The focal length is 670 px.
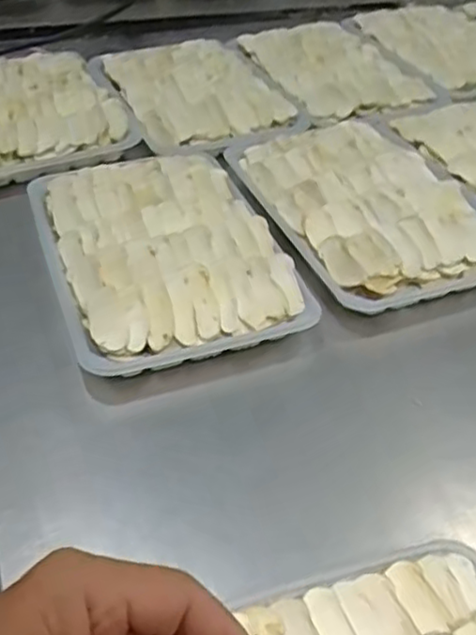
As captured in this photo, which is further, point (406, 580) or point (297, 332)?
point (297, 332)

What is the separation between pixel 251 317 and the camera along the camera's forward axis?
0.44 m

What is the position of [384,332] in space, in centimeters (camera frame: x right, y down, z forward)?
(10.3, 1.0, 47.6)

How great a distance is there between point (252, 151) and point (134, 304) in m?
0.23

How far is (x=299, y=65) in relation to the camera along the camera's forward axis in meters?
0.74

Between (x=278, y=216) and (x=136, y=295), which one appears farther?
(x=278, y=216)

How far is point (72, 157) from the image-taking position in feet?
1.90

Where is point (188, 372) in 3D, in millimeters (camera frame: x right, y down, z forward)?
(-32, 35, 429)

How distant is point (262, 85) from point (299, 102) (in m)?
0.04

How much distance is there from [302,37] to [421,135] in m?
0.23

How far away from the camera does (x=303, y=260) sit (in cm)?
50.9

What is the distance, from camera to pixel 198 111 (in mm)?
649

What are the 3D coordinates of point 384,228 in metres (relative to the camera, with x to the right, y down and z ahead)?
(0.110, -0.067, 0.510)

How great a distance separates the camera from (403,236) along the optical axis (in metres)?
0.50

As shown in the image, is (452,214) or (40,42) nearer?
(452,214)

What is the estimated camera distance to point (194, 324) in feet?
1.41

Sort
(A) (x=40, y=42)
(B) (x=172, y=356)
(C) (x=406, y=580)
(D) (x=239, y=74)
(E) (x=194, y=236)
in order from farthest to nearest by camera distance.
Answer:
(A) (x=40, y=42) > (D) (x=239, y=74) > (E) (x=194, y=236) > (B) (x=172, y=356) > (C) (x=406, y=580)

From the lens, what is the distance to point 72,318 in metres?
0.42

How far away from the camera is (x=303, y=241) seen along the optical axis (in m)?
0.51

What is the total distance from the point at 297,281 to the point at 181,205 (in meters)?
0.12

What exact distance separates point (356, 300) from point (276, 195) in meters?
0.13

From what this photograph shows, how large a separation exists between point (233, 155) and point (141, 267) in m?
0.20

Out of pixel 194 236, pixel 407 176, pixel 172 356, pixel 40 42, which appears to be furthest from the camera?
pixel 40 42
